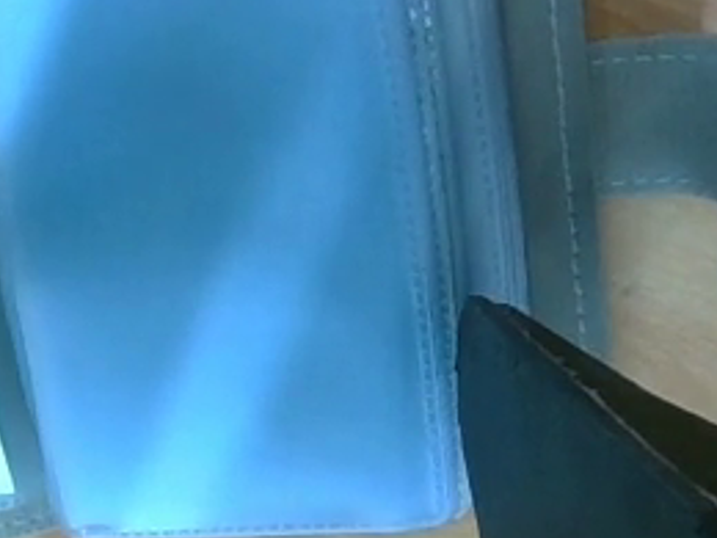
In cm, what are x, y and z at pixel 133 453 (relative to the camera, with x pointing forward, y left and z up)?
(16.4, 3.2, -2.6)

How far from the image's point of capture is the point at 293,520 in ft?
0.554

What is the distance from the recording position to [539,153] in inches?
6.34

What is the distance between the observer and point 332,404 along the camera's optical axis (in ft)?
0.528

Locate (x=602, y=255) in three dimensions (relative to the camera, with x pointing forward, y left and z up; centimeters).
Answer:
(16.9, -3.2, 0.2)

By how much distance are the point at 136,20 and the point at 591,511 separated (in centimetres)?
7.9

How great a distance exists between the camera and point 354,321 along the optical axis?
0.157m

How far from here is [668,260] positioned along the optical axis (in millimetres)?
170

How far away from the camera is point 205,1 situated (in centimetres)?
14.2

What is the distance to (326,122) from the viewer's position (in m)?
0.148

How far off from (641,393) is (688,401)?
0.212 feet

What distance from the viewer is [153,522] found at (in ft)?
0.554

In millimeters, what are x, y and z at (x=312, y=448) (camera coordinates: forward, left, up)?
(163, 7, -24)

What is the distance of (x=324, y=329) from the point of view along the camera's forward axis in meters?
0.158

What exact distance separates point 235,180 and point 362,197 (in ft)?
0.053
